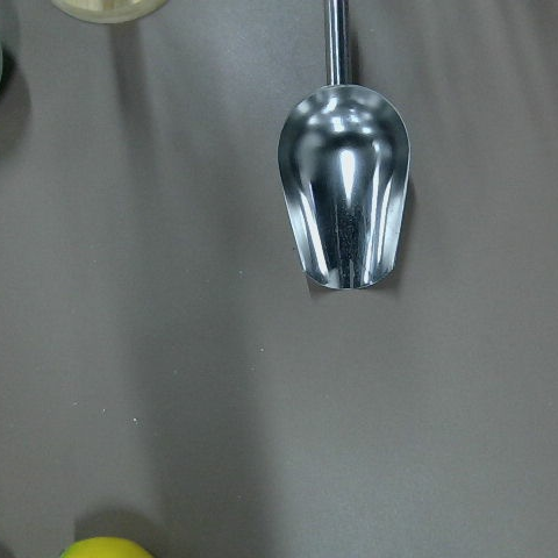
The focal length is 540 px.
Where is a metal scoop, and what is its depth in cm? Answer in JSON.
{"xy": [344, 150], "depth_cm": 39.4}
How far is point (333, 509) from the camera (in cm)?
40.4
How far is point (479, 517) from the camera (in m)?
0.395
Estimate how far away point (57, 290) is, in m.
0.439
